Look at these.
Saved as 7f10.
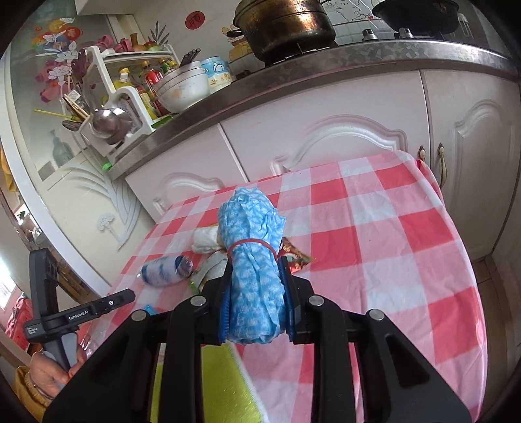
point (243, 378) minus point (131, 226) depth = -50.2 cm.
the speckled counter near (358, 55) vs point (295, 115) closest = The speckled counter near (358, 55).
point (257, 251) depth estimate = 10.7 cm.
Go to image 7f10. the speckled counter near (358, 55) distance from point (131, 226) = 79.5 cm.
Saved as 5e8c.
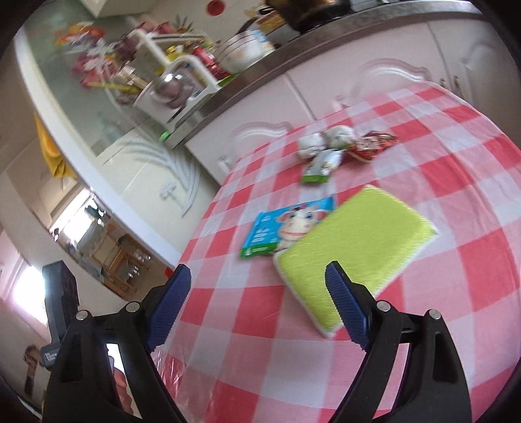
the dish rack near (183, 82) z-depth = 43.5 cm.
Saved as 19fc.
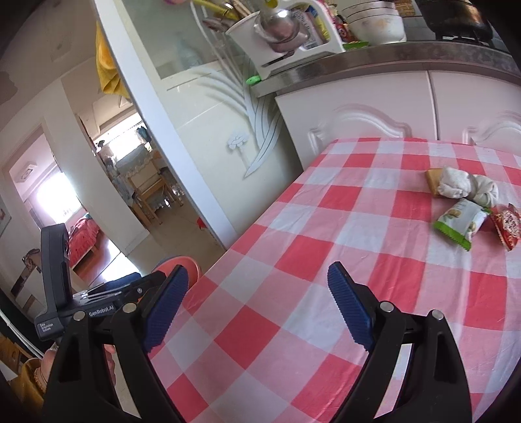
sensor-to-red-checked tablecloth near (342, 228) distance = 23.2 cm.
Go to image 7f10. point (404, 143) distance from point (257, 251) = 37.0 cm.
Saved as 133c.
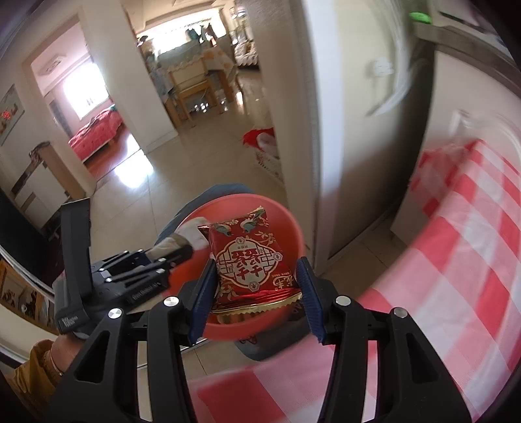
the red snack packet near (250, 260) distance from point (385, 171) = 59.3 cm.
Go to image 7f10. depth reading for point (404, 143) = 29.0 cm.
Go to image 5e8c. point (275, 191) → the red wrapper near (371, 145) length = 17.0 cm.
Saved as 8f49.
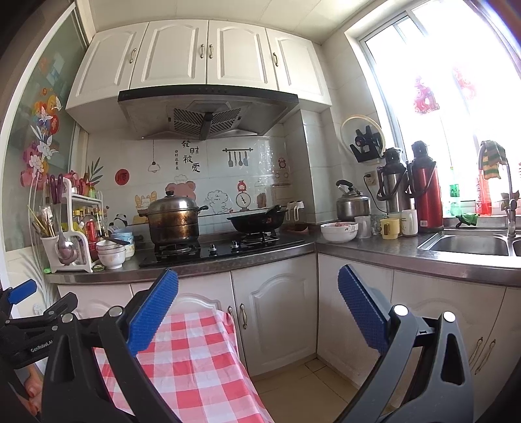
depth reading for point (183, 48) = 80.1 cm.
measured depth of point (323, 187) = 123.6 cm.
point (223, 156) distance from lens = 128.8 cm.
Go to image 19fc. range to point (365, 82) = 30.2 cm.
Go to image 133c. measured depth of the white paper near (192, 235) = 24.1 cm.
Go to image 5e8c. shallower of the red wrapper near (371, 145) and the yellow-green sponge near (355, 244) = The yellow-green sponge.
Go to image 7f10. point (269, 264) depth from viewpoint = 10.2 cm.
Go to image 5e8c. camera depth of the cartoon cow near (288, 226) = 22.0 cm.
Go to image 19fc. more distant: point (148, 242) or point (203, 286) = Point (148, 242).
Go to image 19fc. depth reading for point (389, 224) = 19.9 cm.
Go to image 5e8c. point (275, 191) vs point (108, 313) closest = Point (275, 191).
